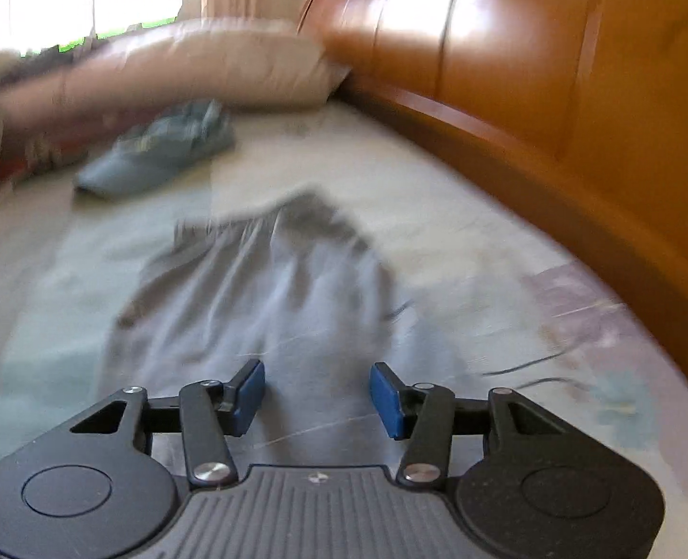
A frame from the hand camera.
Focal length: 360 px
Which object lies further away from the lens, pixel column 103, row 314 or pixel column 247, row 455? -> Pixel column 103, row 314
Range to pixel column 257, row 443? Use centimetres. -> 13.4 cm
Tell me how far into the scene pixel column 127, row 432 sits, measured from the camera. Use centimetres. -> 6.1 cm
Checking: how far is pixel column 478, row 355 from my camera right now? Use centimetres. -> 19.8 cm
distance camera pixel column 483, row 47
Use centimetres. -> 37.7 cm
